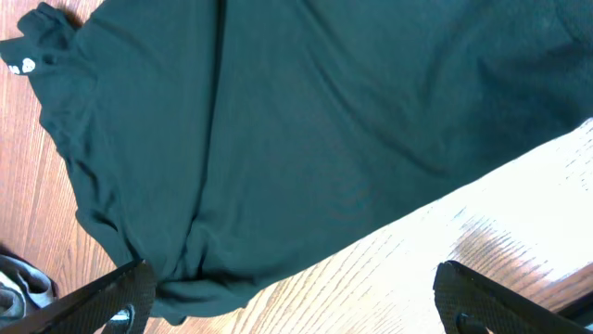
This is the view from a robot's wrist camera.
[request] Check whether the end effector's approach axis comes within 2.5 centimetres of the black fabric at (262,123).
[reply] no
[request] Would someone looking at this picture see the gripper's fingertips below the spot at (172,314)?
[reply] no
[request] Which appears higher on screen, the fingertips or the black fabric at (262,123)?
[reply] the black fabric at (262,123)
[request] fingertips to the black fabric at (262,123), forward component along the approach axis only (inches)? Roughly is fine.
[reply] 9 inches
